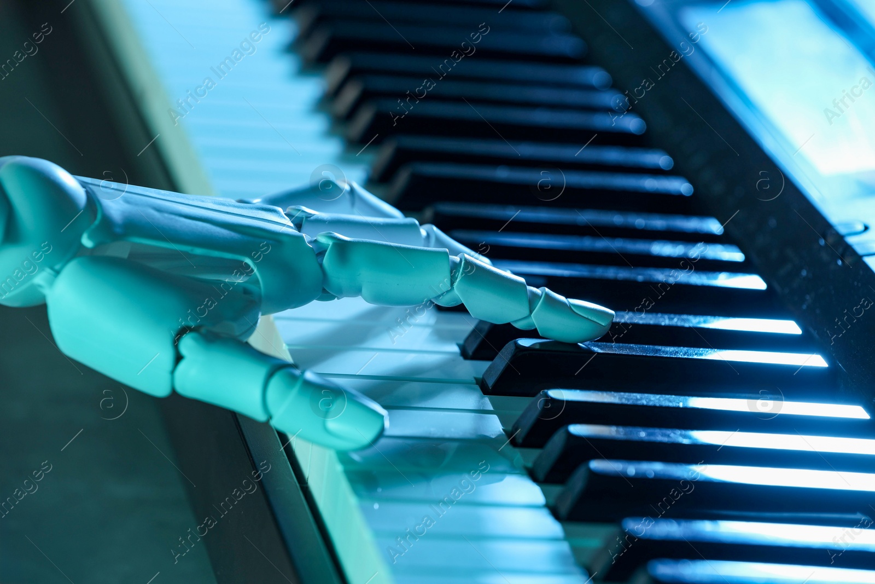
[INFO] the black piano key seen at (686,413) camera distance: 0.357 meters.
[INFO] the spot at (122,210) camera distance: 0.315 meters.
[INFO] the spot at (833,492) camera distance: 0.342 meters.
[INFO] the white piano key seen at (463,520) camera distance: 0.319 meters.
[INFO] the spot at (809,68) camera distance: 0.466 meters.
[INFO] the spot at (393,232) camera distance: 0.370 meters.
